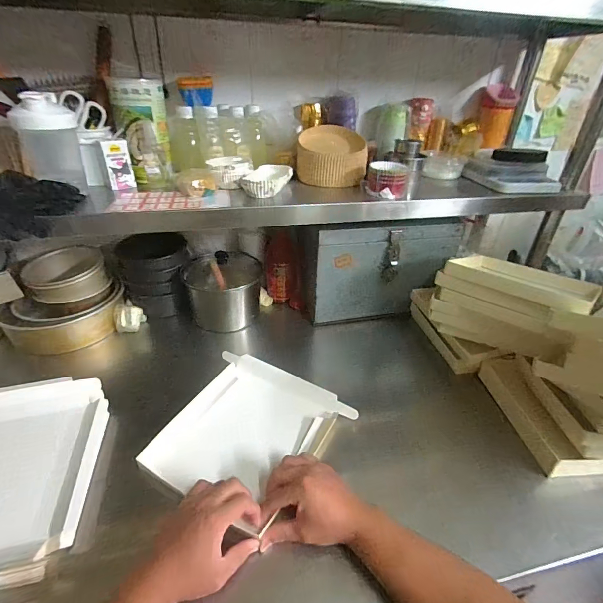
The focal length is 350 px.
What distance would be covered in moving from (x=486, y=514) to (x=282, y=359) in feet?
1.835

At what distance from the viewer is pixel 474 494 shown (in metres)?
0.556

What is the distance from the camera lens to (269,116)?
2.519 feet

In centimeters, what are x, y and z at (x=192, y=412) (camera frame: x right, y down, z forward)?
(-18.6, 18.9, 59.6)

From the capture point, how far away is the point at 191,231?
0.904 meters

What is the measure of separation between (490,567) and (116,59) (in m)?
1.086

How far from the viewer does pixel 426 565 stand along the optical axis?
38.6cm

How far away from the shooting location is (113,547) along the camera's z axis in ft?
1.607

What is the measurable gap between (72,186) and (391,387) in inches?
31.54

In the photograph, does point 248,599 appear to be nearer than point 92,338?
Yes

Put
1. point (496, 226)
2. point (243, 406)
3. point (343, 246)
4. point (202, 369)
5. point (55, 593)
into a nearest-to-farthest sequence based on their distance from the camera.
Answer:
point (55, 593) < point (243, 406) < point (343, 246) < point (202, 369) < point (496, 226)

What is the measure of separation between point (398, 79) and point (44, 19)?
75.5 cm

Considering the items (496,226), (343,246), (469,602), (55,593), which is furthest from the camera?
(496,226)

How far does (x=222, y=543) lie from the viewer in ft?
1.404

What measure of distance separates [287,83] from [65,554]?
92.8cm

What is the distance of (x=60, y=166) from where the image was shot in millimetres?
626

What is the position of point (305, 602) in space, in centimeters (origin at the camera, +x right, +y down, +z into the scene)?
(0.5, 39.0, 45.1)

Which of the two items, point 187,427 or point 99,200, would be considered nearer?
point 187,427

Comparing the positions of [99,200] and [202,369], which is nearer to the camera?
[99,200]

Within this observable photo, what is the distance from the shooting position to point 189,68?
0.727m

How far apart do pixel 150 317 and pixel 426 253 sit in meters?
0.680

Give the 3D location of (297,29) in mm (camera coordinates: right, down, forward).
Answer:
(-8, -569, 729)

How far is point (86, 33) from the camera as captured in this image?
2.382 feet
